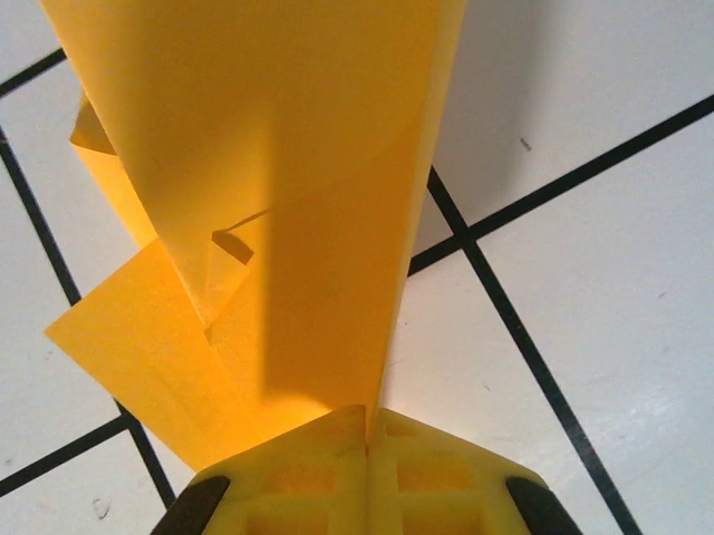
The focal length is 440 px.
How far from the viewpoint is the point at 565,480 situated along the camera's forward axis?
0.11m

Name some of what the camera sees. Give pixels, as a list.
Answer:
- folded paper (279, 167)

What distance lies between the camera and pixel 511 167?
4.36 inches

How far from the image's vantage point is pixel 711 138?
0.350 ft

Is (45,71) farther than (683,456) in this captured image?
Yes

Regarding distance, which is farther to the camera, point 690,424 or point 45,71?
point 45,71

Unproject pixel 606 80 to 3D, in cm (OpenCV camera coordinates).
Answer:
(6.3, -4.8, 11.0)

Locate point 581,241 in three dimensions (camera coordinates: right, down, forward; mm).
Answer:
(56, -7, 108)

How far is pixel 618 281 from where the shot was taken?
0.351 ft

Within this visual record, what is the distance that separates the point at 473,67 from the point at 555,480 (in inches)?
4.14

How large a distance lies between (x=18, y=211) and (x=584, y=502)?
0.549 feet

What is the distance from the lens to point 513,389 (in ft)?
0.35

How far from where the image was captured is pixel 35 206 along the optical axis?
4.83 inches

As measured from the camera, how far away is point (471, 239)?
0.363 ft

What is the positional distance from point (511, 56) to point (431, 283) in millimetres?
62

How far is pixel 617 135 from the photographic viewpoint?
0.11 metres

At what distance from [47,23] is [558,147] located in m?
0.14
